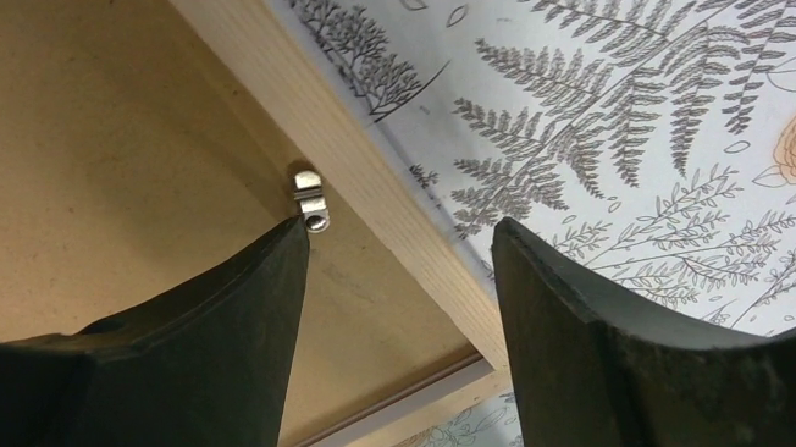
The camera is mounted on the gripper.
Q: The small metal clip: nearer than 5 centimeters to the end effector's fingertips? Answer yes or no.
A: yes
